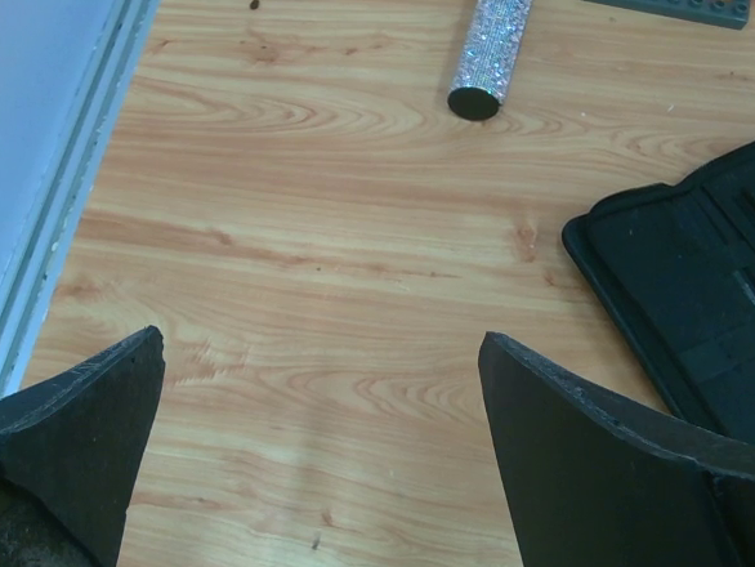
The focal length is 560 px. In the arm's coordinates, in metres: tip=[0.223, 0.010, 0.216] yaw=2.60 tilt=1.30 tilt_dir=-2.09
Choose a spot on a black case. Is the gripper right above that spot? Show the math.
Black case: at (715, 257)
Where the gripper would land: (352, 442)
Error right in the picture ≈ 0.236 m
Error up in the picture ≈ 0.112 m
Picture right, in the arm's axes = (cos(yaw), sin(yaw)) = (cos(2.60), sin(2.60)) = (-0.857, 0.516)
Picture up, in the arm's axes = (-sin(yaw), cos(yaw)) = (-0.516, -0.857)
Move = error right · picture right + error up · picture up = 0.236 · (-0.857, 0.516) + 0.112 · (-0.516, -0.857) = (-0.260, 0.026) m
Target = tip + move = (0.223, 0.010) + (-0.260, 0.026) = (-0.037, 0.036) m
Length of the move = √((-0.260)² + 0.026²) = 0.261 m
Lined up (within 0.02 m)? 0.261 ≥ 0.02, so no
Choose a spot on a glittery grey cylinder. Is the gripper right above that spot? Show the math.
Glittery grey cylinder: at (491, 44)
Where the gripper would land: (352, 442)
Error right in the picture ≈ 0.107 m
Error up in the picture ≈ 0.271 m
Picture right, in the arm's axes = (cos(yaw), sin(yaw)) = (cos(2.60), sin(2.60)) = (-0.857, 0.516)
Picture up, in the arm's axes = (-sin(yaw), cos(yaw)) = (-0.516, -0.857)
Move = error right · picture right + error up · picture up = 0.107 · (-0.857, 0.516) + 0.271 · (-0.516, -0.857) = (-0.232, -0.177) m
Target = tip + move = (0.223, 0.010) + (-0.232, -0.177) = (-0.009, -0.167) m
Length of the move = √((-0.232)² + (-0.177)²) = 0.292 m
Lined up (within 0.02 m)? 0.292 ≥ 0.02, so no
